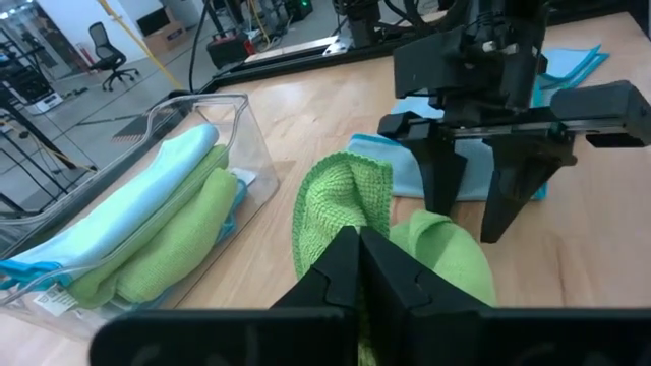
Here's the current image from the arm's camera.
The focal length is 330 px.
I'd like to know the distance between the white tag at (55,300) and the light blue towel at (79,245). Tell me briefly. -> Roughly 2 inches in a straight line.
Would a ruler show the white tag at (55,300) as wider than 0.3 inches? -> yes
